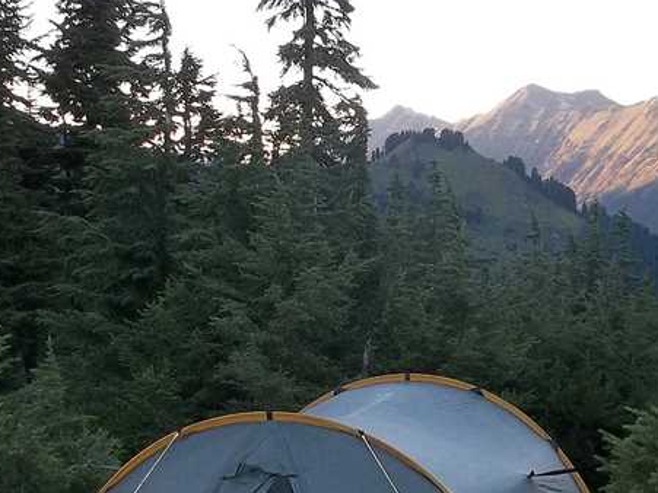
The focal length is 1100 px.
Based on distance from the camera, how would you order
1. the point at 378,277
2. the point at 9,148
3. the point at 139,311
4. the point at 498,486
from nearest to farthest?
1. the point at 498,486
2. the point at 378,277
3. the point at 139,311
4. the point at 9,148

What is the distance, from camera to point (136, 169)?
19427 millimetres

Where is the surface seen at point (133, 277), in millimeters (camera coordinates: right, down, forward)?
(-3416, 564, 19087)

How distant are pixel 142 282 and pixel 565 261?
7695 millimetres

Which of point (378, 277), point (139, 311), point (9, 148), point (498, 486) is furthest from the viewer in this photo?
point (9, 148)

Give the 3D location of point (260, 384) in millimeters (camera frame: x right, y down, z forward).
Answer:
(-865, 1739, 13653)

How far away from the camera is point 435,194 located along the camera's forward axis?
21.2m

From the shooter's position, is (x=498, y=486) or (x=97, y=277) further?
(x=97, y=277)

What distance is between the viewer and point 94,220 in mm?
20286

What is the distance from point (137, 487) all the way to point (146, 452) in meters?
0.26

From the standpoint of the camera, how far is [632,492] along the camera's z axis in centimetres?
805

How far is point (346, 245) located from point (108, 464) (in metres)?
7.54

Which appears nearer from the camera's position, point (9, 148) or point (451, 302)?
point (451, 302)

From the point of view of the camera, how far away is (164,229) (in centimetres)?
1914

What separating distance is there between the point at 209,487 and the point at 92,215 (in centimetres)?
1351

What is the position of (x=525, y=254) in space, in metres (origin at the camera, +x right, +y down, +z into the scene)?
(3.55, 0.17, 19.91)

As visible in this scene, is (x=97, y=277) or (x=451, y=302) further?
(x=97, y=277)

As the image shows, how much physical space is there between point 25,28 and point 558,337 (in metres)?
18.5

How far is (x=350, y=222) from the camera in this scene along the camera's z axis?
17.7 m

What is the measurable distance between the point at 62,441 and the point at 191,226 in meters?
6.96

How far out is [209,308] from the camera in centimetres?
1580

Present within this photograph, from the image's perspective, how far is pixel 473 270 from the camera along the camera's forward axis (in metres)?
17.1

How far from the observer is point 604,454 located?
1497cm
